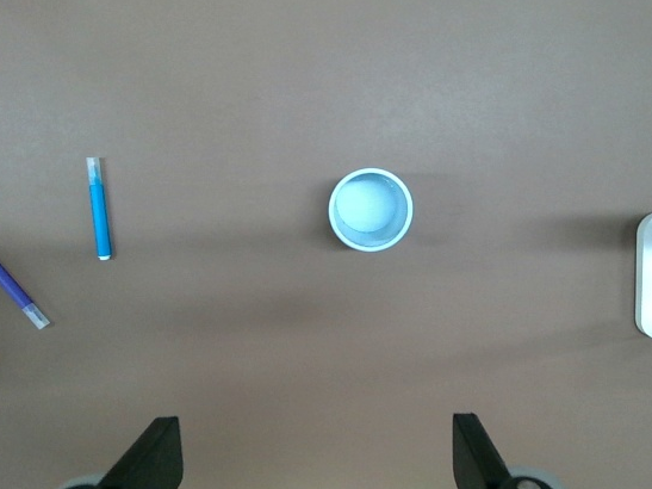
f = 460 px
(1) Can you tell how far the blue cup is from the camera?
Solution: 0.584 m.
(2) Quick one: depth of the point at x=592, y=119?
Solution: 0.552 m.
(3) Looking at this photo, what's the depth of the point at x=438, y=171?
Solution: 0.577 m.
